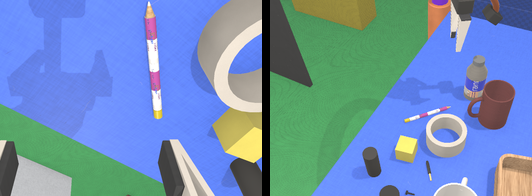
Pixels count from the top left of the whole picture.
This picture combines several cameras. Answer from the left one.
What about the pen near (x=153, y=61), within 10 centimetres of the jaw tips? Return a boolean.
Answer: false
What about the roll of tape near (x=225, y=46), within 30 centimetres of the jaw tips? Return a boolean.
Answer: true
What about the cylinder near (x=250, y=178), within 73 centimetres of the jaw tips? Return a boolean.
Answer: true
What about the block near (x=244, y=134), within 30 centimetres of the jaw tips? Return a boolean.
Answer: true
